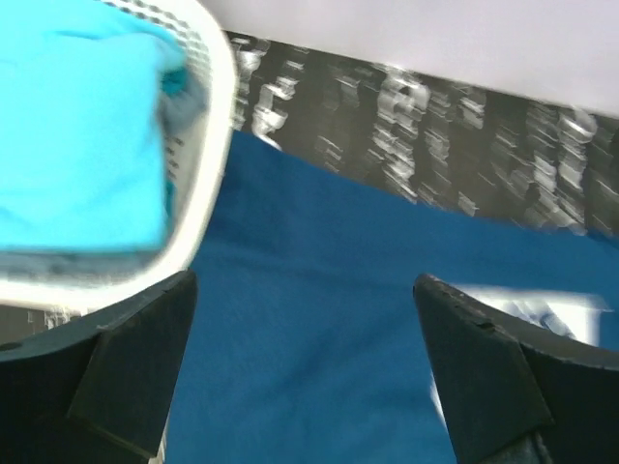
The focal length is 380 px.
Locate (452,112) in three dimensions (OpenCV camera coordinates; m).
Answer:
(0.152, -0.132, 0.403)

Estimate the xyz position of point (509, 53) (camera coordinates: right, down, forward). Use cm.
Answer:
(18.4, -16.9, 34.6)

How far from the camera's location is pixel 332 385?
36.9cm

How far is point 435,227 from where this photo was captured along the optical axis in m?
0.39

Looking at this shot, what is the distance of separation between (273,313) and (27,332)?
215mm

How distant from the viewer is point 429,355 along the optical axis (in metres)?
0.13

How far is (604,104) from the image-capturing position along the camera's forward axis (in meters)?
0.42

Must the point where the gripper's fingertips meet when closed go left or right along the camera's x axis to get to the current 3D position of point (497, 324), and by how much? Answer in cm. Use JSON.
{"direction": "right", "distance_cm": 4.8}

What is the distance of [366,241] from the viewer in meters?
0.38

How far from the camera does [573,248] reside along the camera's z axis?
1.378 ft

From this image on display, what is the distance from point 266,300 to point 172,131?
0.18 m

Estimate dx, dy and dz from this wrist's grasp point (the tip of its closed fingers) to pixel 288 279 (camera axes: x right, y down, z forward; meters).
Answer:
(-0.020, 0.024, 0.217)

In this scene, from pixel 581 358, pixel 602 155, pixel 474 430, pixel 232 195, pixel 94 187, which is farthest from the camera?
pixel 602 155

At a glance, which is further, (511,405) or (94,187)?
(94,187)

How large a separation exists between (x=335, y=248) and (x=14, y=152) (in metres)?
0.27

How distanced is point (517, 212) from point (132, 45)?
1.321 ft

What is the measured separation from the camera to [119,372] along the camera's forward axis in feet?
0.30

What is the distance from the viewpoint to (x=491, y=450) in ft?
0.29

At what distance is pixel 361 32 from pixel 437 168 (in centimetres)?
15.5

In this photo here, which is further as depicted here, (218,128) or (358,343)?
(358,343)

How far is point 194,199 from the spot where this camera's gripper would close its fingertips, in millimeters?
155

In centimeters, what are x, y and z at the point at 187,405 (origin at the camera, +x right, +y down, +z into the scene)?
(-11.4, 15.7, 34.6)

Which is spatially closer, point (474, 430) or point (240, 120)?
point (474, 430)

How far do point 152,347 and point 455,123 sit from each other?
1.275ft

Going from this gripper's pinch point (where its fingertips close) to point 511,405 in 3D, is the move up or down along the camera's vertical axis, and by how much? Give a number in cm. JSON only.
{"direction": "down", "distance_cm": 1.7}

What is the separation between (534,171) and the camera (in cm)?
41.7

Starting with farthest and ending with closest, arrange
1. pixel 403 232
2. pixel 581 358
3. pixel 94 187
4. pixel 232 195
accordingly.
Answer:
pixel 403 232, pixel 232 195, pixel 94 187, pixel 581 358
